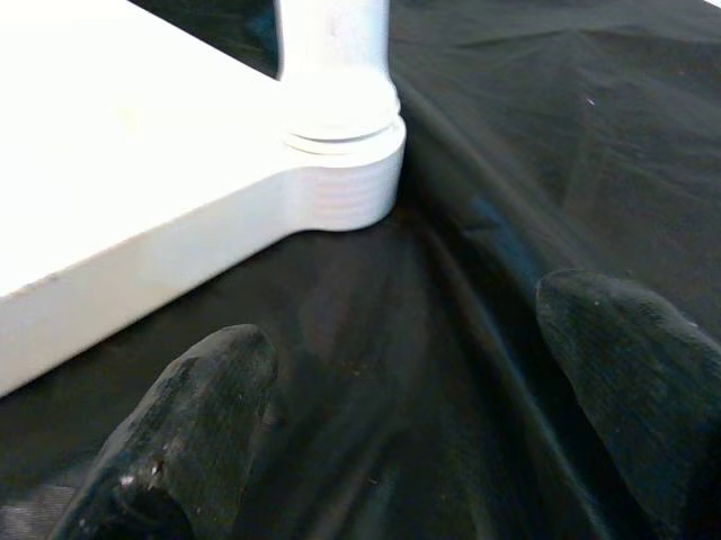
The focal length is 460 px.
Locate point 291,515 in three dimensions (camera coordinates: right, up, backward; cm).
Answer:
(-1.6, -5.7, -10.3)

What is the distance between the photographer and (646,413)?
0.221ft

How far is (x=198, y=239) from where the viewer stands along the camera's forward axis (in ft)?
0.47

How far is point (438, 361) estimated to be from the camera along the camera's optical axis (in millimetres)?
138

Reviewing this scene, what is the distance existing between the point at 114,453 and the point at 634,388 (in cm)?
7.6

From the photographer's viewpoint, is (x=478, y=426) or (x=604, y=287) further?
(x=478, y=426)

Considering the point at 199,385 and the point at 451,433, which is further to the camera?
the point at 451,433

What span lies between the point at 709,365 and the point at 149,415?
0.259 feet

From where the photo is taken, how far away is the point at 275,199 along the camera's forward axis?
157mm

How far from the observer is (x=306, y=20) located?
135mm

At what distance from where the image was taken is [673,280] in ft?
0.53

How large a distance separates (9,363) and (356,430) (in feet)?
0.31

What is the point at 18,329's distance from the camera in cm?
11.8

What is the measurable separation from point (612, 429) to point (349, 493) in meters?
0.06

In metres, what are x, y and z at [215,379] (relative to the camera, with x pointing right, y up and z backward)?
(-0.024, -0.019, -0.075)

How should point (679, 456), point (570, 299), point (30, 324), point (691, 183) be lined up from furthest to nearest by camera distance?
point (691, 183), point (30, 324), point (570, 299), point (679, 456)

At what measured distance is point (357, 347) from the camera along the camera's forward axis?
0.470 ft

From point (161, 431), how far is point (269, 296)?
0.303ft

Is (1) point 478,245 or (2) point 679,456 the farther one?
(1) point 478,245

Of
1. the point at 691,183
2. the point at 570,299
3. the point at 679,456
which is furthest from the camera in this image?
the point at 691,183

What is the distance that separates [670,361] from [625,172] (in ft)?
0.60

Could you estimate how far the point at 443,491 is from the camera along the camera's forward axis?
11.3 cm

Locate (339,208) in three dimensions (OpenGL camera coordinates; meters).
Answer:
(-0.008, 0.021, -0.167)
